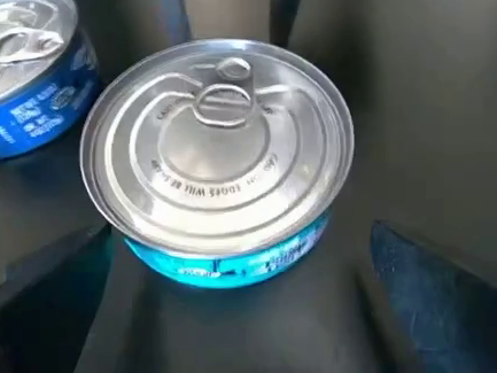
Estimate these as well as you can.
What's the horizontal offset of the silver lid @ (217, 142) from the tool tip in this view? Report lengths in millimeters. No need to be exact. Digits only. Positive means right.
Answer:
-8
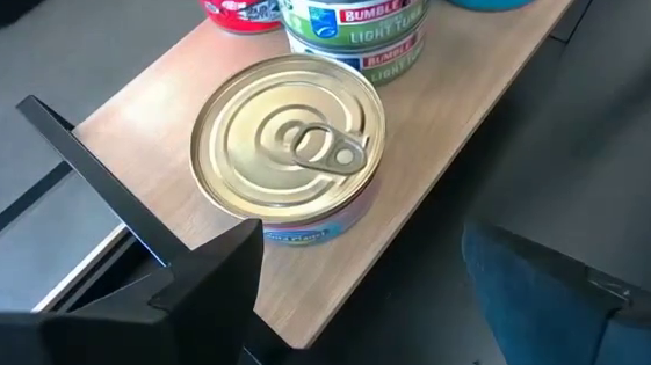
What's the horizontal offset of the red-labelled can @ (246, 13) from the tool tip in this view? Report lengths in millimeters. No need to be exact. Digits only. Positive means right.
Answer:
-65
